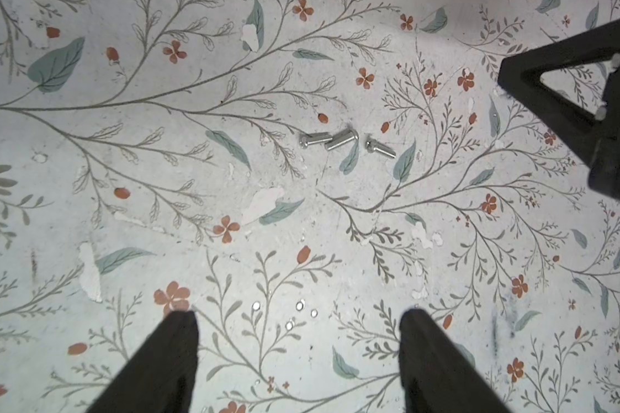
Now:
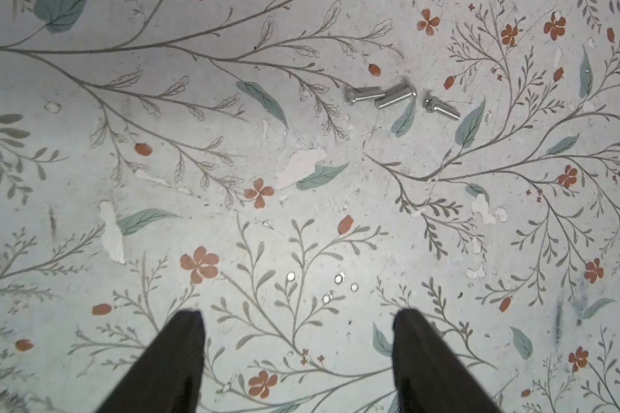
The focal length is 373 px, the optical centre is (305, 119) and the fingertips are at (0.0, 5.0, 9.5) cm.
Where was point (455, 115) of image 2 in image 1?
[392, 154]
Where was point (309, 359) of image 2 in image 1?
[275, 386]
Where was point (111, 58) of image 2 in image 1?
[95, 113]
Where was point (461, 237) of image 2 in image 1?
[405, 261]
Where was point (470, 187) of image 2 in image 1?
[408, 216]
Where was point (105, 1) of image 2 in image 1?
[91, 65]
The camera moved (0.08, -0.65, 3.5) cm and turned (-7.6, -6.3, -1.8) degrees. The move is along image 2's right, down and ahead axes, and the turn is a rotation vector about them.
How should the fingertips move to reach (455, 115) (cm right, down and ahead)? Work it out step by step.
Same point in image 1: (392, 154)
Lens distortion: small
Corrected for the turn = (392, 154) rotated by (7.6, 6.3, 1.8) degrees = (436, 108)
Disparity in x = 436 − 455 = -19 px
Pixels from centre = 436 − 305 = 131 px
Depth = (focal length × move right − pixels from centre × move ahead) / disparity = (373 × 0.08 − 131 × 3.5) / (-19) = (29.84 − 458.5) / (-19) = -428.66 / (-19) = 22.6 cm
Right of the camera = (x − centre x) × depth / focal length = (455 − 305) × 22.6 / 373 = 9.1 cm
Down from the camera = (y − centre y) × depth / focal length = (115 − 119) × 22.6 / 373 = -0.2 cm
From the fingertips = (right, down, depth) − fingertips = (9.1, -0.2, 22.6) − (0.0, 5.0, 9.5) = (9.1, -5.2, 13.1) cm
Between the fingers? no
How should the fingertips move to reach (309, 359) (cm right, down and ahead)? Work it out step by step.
Same point in image 1: (275, 386)
Lens distortion: small
Corrected for the turn = (275, 386) rotated by (7.6, 6.3, 1.8) degrees = (310, 316)
Disparity in y = 316 − 359 = -43 px
Pixels from centre = 316 − 119 = 197 px
Depth = (focal length × move down − pixels from centre × move ahead) / disparity = (373 × (-0.65) − 197 × 3.5) / (-43) = (-242.45 − 689.5) / (-43) = -931.95 / (-43) = 21.7 cm
Right of the camera ≈ 0.3 cm
Down from the camera ≈ 13.1 cm
From the fingertips = (right, down, depth) − fingertips = (0.3, 13.1, 21.7) − (0.0, 5.0, 9.5) = (0.3, 8.1, 12.2) cm
Between the fingers? no
